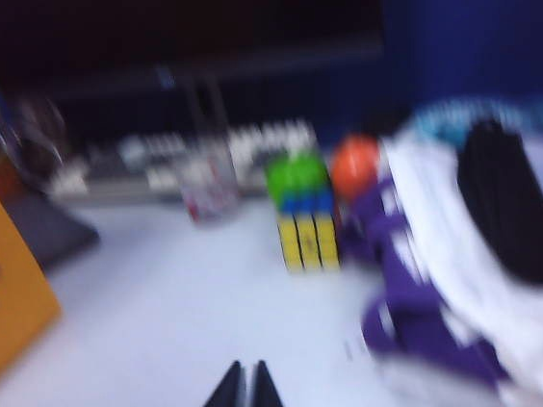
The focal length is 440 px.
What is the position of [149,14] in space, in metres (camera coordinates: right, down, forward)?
(-0.164, -0.255, 0.598)

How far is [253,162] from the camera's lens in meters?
0.651

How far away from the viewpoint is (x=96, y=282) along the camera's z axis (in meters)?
0.518

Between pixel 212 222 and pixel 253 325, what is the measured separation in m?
0.218

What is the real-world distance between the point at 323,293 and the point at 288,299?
0.033m

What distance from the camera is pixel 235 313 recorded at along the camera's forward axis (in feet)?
1.358

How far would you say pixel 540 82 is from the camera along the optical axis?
610 millimetres

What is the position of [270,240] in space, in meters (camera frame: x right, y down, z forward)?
(-0.002, 0.044, 0.523)

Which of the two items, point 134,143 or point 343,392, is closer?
point 343,392

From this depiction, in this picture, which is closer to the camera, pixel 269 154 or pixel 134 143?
pixel 269 154

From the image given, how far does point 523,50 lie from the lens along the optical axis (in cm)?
59.8

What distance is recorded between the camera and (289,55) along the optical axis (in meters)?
0.571

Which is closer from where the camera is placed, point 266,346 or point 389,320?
point 389,320

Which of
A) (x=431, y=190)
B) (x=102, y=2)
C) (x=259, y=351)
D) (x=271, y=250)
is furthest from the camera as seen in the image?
(x=102, y=2)

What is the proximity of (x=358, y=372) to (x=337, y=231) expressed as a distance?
0.513 feet

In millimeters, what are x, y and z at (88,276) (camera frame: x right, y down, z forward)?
(-217, 87, 533)

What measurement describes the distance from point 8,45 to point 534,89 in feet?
2.589

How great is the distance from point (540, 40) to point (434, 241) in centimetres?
41.6

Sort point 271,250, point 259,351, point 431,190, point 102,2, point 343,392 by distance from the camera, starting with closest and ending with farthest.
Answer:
point 343,392, point 259,351, point 431,190, point 271,250, point 102,2

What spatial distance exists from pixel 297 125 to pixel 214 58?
0.204 meters

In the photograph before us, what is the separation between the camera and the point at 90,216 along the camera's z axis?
706 mm

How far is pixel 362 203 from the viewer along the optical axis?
17.05 inches

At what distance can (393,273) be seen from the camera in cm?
34.7
